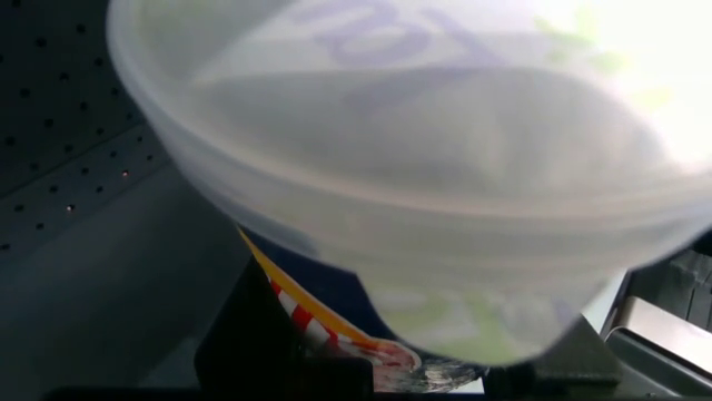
**For this image, is the point at (20, 155) less than 57cm away from the camera?**
Yes.

**depth of the point at (167, 274)**
30.1cm.

**Is the distance from the camera to the point at (101, 257) greater than the distance to the point at (155, 170)?**
No.

**What's the camera's distance to the point at (94, 243)?**
30.2cm.

**Is the point at (665, 341) nearer than 30cm to the camera or not?**
No.

**camera to the point at (61, 95) distance pls**
25.7cm.

**Find the distance between the point at (101, 257) and the point at (20, 155).**
9.4cm.

